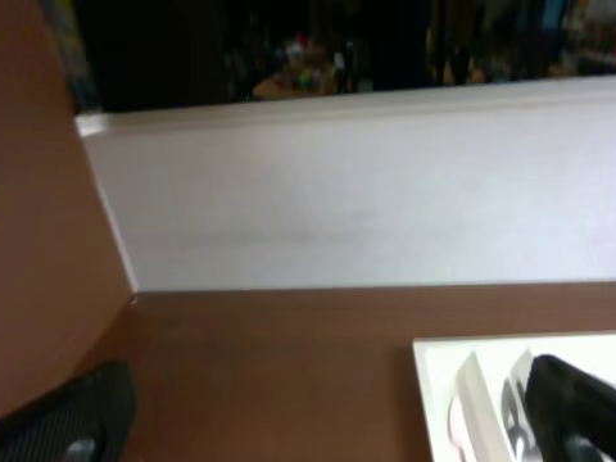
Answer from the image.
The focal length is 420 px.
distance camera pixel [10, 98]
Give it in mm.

641 mm

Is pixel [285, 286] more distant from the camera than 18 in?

yes

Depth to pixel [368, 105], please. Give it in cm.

70.5 cm

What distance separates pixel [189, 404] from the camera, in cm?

66.0 cm

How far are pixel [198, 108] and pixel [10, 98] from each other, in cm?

27.5 cm

